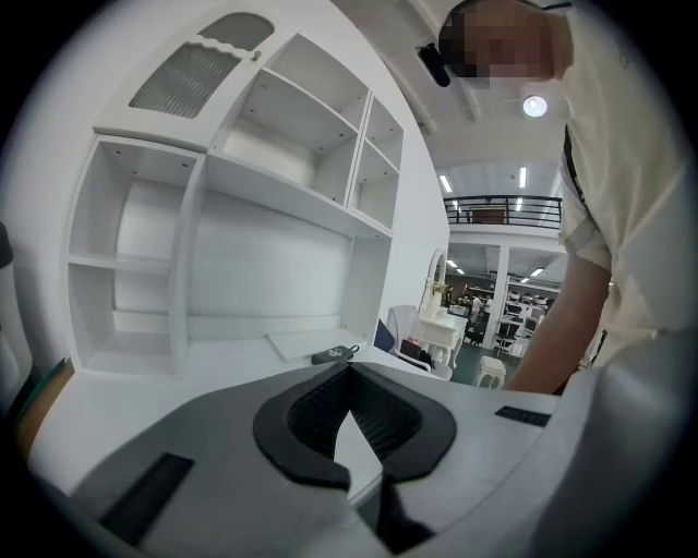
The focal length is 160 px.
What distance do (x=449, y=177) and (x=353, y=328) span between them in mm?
5693

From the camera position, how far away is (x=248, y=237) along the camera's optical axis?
534 millimetres

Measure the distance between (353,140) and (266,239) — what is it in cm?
50.4

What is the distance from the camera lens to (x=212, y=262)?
0.462 meters

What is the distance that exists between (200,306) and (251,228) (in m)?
0.334

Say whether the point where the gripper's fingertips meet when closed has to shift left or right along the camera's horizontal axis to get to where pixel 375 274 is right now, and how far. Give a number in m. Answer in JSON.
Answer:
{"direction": "right", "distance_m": 0.116}

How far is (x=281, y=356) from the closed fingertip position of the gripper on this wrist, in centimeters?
49.2

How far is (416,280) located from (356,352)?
3.762 feet

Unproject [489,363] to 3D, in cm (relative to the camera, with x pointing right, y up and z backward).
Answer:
(154.6, -93.5, -137.6)

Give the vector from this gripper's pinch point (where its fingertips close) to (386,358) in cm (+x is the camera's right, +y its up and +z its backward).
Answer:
(14.8, -27.8, -53.3)

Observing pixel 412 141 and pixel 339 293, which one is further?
pixel 412 141

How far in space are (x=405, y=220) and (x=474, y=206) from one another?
4.077 m

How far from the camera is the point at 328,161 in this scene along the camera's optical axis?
599 millimetres

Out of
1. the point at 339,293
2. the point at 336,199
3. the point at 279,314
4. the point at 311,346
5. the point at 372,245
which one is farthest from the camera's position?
the point at 339,293

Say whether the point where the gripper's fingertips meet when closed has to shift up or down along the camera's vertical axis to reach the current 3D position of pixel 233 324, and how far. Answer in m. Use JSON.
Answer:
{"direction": "down", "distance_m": 0.113}

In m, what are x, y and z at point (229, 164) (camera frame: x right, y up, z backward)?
(-0.271, 0.262, -0.277)

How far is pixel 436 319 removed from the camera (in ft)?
5.300

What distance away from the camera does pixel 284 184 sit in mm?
375

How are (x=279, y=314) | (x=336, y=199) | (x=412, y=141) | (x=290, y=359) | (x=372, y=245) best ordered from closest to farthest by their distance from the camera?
(x=290, y=359), (x=336, y=199), (x=279, y=314), (x=372, y=245), (x=412, y=141)

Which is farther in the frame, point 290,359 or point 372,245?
point 372,245

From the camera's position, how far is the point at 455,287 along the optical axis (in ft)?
18.459

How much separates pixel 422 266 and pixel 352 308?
1.123m

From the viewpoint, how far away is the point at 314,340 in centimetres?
65.5

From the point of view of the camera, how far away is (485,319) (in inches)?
137.47

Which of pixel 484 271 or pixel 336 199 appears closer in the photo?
pixel 336 199

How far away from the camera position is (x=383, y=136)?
767 mm

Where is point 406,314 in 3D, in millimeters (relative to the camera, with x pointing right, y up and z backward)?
(510, -317, -1416)
